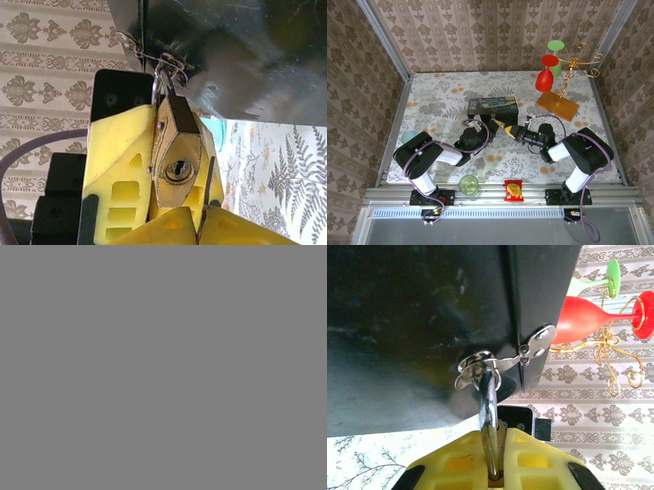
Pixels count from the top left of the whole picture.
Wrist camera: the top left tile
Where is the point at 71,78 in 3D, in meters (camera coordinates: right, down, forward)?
(-0.211, -0.102, 0.732)

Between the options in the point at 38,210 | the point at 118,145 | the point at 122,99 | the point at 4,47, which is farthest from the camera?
the point at 4,47

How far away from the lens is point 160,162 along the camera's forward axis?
0.098 metres

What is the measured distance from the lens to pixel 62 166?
17.8 centimetres

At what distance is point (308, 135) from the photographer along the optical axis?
258 mm

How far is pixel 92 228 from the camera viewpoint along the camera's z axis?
0.410 ft

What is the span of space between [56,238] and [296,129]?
0.218 m

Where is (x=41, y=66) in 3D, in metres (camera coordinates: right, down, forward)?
(-0.273, -0.127, 0.726)

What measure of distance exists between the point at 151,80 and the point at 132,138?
10.3 centimetres

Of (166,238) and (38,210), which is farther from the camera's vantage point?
(38,210)

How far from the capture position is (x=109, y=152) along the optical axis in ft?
0.387

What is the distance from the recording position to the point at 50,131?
0.740 m

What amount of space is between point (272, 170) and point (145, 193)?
24.7cm

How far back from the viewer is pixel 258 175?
0.373 m

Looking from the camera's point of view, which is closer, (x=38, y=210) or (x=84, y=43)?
(x=38, y=210)

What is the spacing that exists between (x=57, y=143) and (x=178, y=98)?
0.682 m

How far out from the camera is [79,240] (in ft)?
0.419
